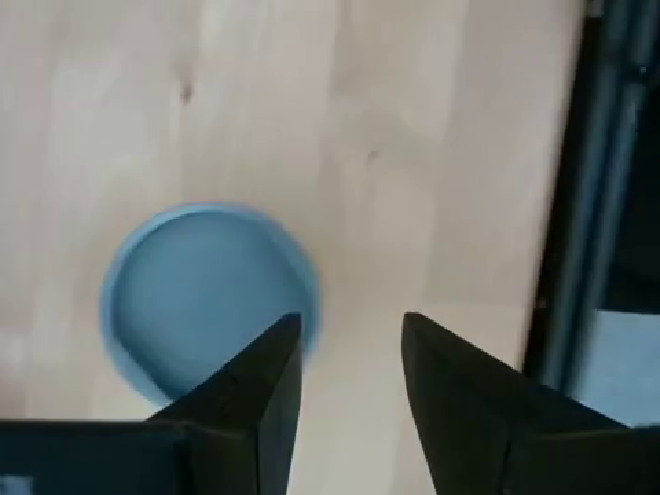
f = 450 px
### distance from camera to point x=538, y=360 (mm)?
187 millimeters.

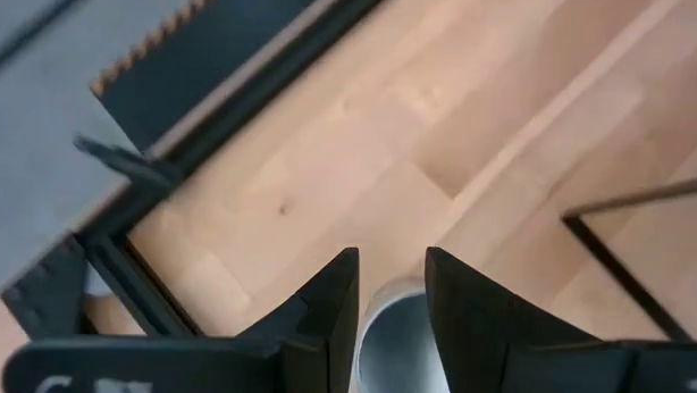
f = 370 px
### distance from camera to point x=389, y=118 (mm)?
270 millimeters.

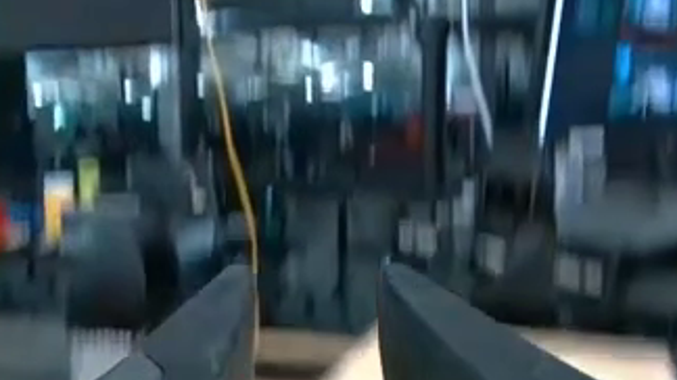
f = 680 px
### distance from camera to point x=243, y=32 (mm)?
3565 millimeters.

